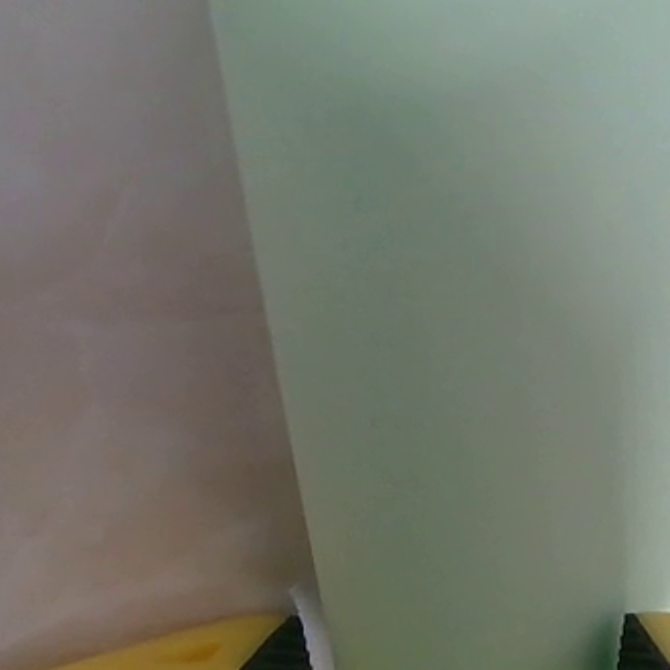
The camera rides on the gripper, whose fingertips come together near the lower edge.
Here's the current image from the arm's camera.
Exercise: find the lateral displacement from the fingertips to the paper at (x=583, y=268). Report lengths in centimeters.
Should be 1.4 centimeters to the right.

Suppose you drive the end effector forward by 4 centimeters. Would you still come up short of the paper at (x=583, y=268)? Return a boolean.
false

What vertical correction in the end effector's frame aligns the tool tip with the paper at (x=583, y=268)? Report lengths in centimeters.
The gripper should go 4.1 centimeters up.

